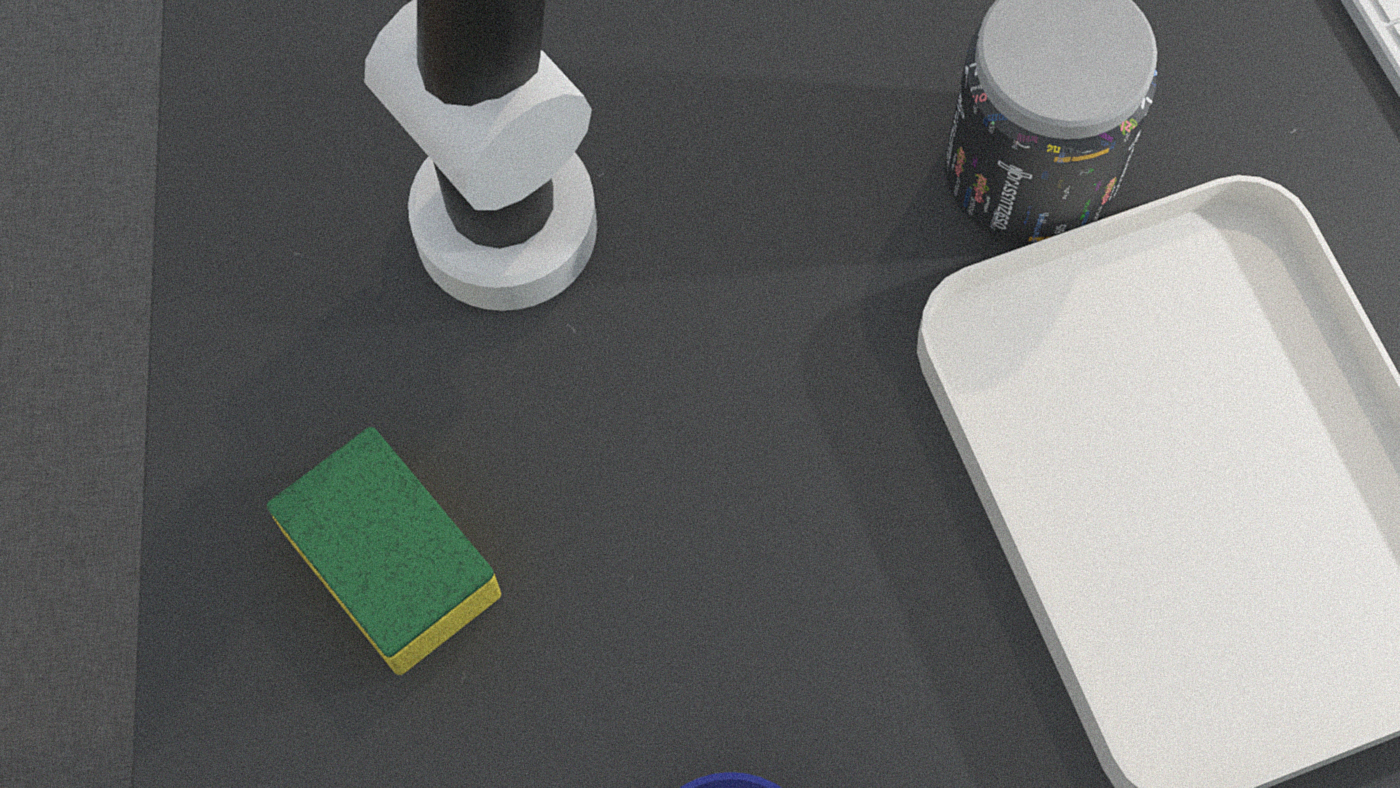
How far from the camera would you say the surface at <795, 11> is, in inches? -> 42 in
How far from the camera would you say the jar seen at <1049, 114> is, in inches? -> 36 in
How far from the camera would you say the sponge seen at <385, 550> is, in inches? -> 36 in
